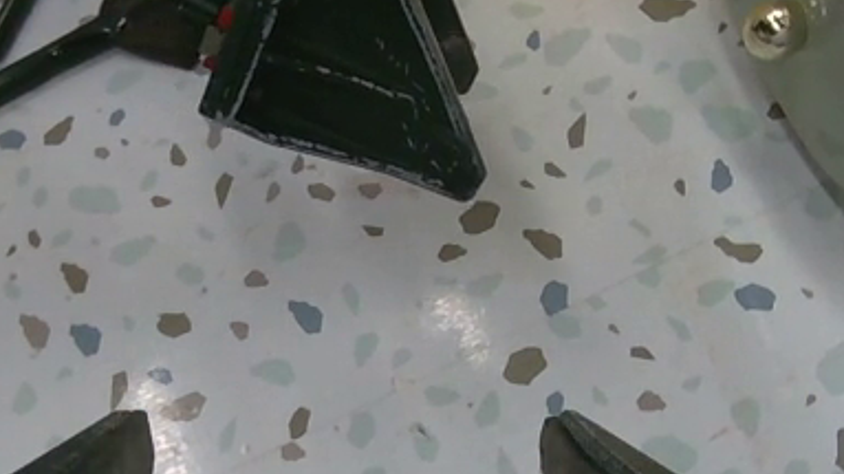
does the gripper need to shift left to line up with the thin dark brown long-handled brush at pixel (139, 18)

Yes.

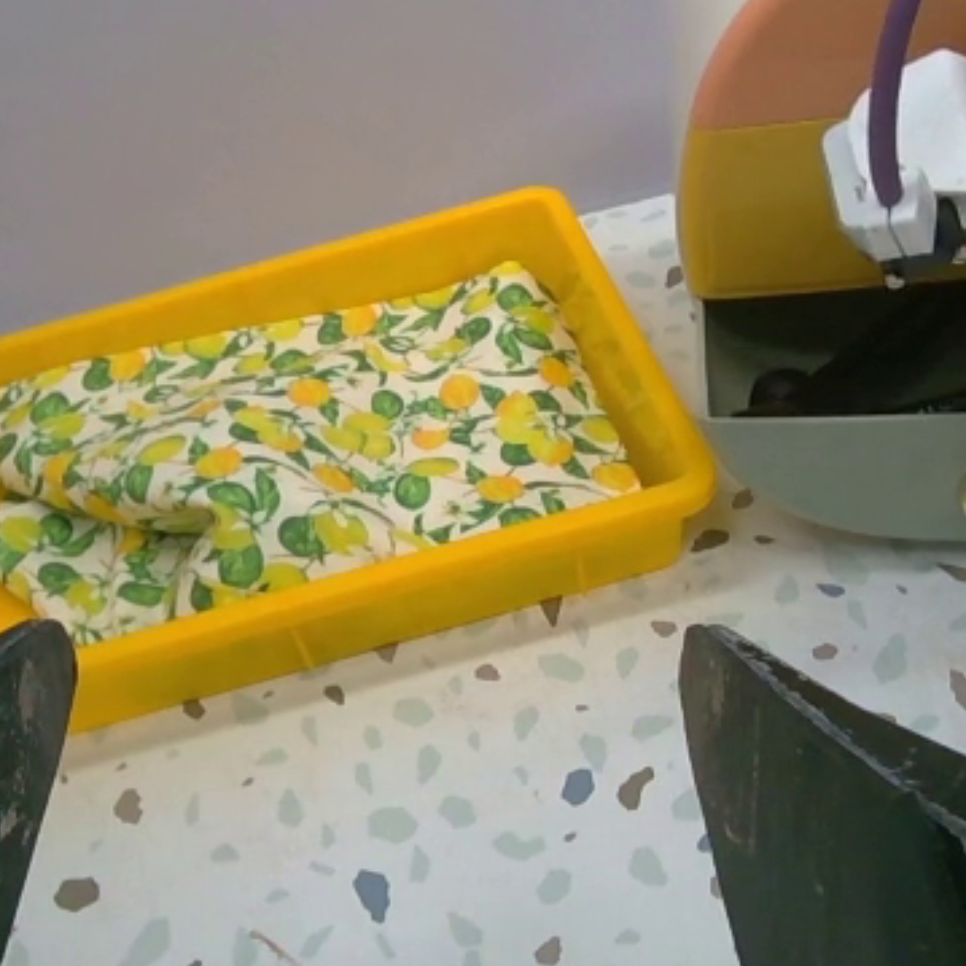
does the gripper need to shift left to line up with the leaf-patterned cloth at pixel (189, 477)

Yes.

